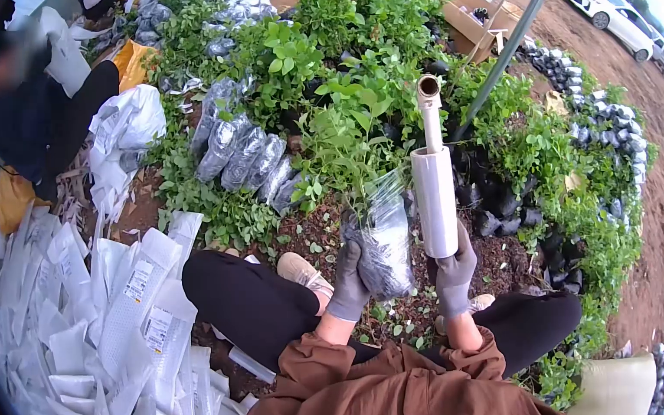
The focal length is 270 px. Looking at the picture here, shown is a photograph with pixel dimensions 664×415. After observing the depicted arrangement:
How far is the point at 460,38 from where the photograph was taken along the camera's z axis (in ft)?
4.369

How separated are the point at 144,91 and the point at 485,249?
1.409 metres

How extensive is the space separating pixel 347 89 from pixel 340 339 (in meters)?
0.543

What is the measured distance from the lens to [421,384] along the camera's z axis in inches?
10.13

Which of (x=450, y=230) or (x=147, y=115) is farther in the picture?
(x=147, y=115)

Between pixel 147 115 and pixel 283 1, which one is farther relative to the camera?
pixel 283 1

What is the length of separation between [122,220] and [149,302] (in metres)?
0.422

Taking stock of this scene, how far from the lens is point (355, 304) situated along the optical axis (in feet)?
1.316

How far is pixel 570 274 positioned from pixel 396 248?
99.3 centimetres

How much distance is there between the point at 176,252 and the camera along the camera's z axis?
0.653 m

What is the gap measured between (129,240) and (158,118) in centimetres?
48.9

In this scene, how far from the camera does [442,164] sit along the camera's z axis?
1.020 feet

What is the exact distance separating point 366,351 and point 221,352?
1.568 feet

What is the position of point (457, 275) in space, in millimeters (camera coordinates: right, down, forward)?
(180, 101, 349)

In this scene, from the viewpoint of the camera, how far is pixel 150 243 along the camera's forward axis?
65.7 centimetres

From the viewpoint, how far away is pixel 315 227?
0.829m

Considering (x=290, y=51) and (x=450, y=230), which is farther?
(x=290, y=51)

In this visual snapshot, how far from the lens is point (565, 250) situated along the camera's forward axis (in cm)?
82.2

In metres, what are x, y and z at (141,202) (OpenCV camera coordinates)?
(-0.717, -0.011, 0.808)

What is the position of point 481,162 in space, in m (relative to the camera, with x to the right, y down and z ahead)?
(0.518, -0.157, 0.818)

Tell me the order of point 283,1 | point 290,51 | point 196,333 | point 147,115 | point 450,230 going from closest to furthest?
1. point 450,230
2. point 290,51
3. point 196,333
4. point 147,115
5. point 283,1

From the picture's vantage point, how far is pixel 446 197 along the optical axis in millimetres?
327

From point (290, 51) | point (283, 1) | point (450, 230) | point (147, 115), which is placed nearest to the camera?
point (450, 230)
